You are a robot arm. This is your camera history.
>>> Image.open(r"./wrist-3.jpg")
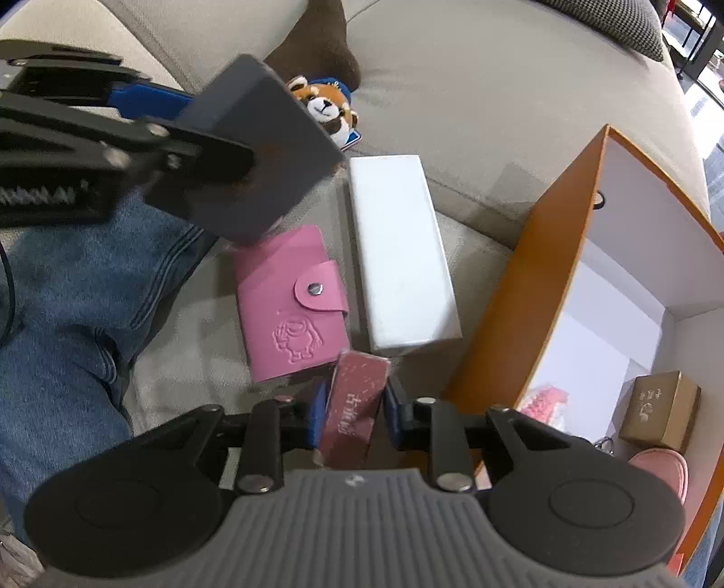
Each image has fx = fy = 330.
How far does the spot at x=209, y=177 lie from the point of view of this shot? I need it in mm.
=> 109 millimetres.
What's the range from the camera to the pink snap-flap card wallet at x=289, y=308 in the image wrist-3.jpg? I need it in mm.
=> 233 millimetres.
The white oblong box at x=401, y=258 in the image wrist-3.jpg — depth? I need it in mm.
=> 224 millimetres.
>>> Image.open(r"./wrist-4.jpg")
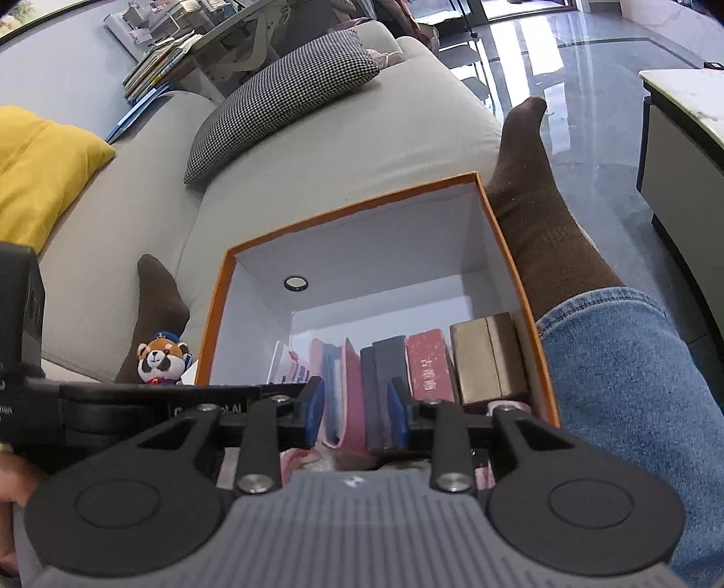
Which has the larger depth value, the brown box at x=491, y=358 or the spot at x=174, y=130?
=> The spot at x=174, y=130.
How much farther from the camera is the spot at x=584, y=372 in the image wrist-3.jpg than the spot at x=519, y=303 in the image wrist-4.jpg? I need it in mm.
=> 60 millimetres.
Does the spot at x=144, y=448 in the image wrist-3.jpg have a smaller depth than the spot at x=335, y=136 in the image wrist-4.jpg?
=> Yep.
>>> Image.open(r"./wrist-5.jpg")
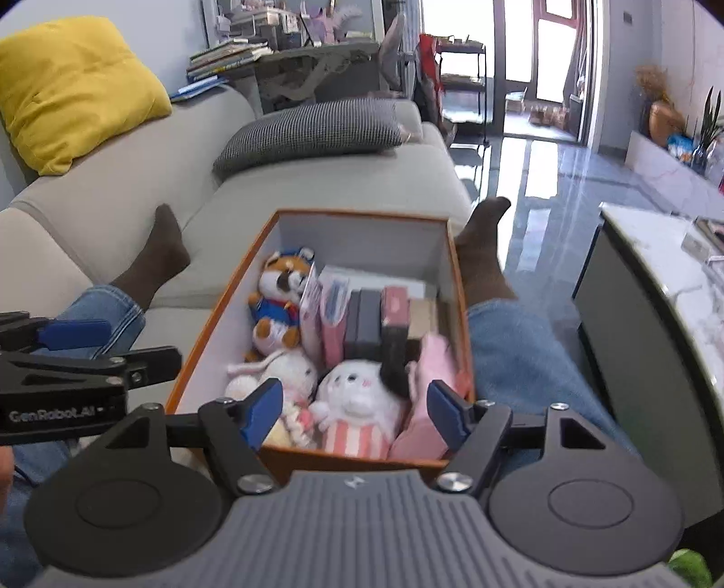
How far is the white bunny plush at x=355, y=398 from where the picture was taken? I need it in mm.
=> 253 millimetres.
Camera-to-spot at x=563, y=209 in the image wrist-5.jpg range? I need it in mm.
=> 1341 millimetres.
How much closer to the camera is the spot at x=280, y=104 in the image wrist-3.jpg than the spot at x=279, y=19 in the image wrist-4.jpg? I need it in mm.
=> 737 millimetres.
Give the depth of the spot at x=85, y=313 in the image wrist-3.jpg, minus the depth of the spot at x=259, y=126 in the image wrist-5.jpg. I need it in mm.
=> -654 millimetres.
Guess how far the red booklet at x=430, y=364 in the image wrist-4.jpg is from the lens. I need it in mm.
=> 181 millimetres.
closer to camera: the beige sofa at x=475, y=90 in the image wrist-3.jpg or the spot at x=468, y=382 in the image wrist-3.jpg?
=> The spot at x=468, y=382 in the image wrist-3.jpg.
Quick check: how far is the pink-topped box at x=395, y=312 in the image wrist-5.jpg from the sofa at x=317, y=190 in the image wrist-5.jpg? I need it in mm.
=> 465 millimetres.
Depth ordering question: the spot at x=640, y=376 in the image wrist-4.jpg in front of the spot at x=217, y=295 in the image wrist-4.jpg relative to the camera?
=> Yep.
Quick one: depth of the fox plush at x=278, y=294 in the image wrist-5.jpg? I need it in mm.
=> 334 millimetres.
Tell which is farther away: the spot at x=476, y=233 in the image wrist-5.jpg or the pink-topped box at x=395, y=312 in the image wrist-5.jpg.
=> The spot at x=476, y=233 in the image wrist-5.jpg.
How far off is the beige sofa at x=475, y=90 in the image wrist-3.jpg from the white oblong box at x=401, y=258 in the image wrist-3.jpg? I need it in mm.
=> 232 millimetres.
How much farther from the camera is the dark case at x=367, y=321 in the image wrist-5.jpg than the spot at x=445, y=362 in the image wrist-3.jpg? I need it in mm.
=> 70 millimetres.
